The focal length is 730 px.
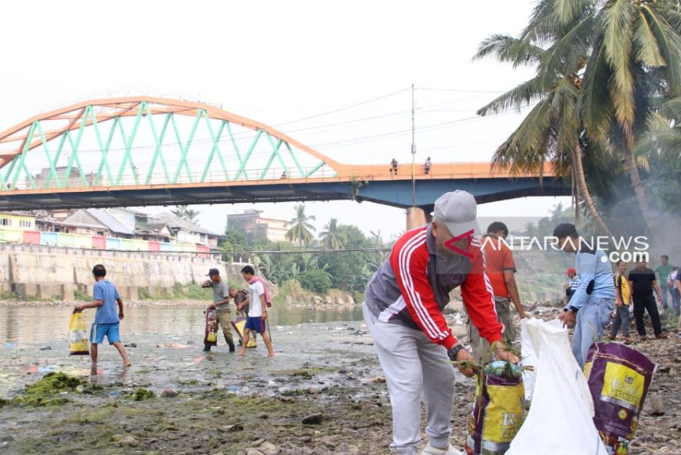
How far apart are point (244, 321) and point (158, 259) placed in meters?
50.6

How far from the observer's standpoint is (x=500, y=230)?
7278 millimetres

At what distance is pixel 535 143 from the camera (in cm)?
2221

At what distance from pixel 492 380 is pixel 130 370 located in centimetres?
764

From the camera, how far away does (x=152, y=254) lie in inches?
2422

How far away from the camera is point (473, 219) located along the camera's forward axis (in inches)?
144

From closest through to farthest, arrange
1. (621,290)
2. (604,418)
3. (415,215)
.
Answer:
(604,418), (621,290), (415,215)

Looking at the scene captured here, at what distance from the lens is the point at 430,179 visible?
130 ft

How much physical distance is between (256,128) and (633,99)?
135 ft

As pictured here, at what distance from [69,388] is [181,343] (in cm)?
743

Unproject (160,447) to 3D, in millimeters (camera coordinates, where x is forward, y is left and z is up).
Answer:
(4888, 1233, -1508)

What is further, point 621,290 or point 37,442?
point 621,290

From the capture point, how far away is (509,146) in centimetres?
2343

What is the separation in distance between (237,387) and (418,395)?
4.91 meters

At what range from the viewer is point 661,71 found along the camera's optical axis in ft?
68.0

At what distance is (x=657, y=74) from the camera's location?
21050 millimetres

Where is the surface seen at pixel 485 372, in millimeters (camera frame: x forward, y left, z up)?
(3589, -704, -708)

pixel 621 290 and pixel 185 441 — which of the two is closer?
pixel 185 441

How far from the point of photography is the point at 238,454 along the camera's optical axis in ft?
14.7

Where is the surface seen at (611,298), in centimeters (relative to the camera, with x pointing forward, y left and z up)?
(630, -229, -60)

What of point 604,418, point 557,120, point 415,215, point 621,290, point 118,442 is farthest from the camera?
point 415,215

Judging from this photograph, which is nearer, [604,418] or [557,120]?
[604,418]

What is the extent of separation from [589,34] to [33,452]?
784 inches
